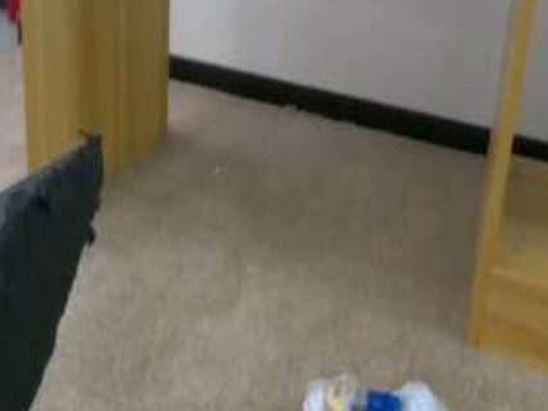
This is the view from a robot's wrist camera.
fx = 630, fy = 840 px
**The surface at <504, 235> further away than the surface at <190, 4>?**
no

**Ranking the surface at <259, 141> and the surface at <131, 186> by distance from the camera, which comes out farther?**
the surface at <259, 141>

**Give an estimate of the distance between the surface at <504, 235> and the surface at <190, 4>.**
91.4cm

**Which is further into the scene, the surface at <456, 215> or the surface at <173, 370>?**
the surface at <456, 215>

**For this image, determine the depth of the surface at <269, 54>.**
145.2cm

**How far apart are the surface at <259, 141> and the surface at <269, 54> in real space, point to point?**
22.9cm

